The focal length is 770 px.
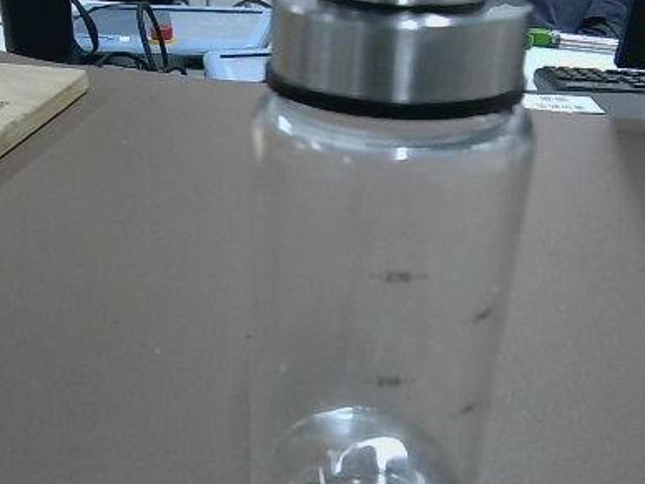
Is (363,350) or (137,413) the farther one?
(137,413)

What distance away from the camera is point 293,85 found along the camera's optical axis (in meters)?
0.142

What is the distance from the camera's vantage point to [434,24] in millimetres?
134

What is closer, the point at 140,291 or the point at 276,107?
the point at 276,107

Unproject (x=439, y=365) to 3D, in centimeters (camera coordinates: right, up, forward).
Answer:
(2.5, -2.6, 16.0)

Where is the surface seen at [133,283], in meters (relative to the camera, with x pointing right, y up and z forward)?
(-0.088, -0.019, 0.359)

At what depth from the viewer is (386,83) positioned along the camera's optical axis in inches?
5.31

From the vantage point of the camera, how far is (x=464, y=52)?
136mm

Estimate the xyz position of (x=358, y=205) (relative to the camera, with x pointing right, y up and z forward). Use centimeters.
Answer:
(0.7, 0.7, 14.1)

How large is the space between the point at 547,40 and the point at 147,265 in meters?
0.944

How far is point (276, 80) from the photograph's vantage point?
145 millimetres

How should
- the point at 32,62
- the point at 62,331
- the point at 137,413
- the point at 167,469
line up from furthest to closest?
the point at 32,62, the point at 62,331, the point at 137,413, the point at 167,469

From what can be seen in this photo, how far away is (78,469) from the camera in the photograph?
10.05 inches

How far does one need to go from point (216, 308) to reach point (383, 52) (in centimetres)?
22.6

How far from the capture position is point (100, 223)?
0.408 meters

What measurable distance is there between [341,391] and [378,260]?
0.110 ft

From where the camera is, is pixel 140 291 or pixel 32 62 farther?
pixel 32 62

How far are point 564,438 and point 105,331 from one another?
0.619 ft

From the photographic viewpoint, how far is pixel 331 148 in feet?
0.457

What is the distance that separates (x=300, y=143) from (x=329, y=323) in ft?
0.123

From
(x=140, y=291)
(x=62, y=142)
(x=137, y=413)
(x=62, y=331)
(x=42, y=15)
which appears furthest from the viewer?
(x=42, y=15)

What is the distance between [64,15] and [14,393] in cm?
60.0

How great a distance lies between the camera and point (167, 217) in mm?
419
